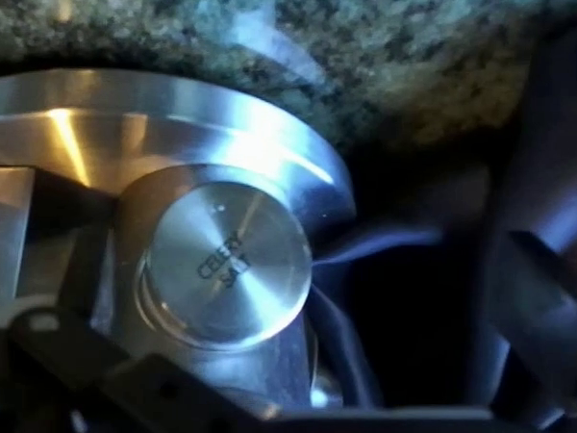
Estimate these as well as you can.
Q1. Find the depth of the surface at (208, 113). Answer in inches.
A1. 8.6 inches

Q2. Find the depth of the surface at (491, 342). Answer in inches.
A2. 11.1 inches

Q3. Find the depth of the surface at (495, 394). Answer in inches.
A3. 11.9 inches

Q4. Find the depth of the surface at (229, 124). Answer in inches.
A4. 8.7 inches

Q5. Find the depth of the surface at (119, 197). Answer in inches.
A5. 9.6 inches

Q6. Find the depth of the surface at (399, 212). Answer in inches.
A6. 10.6 inches

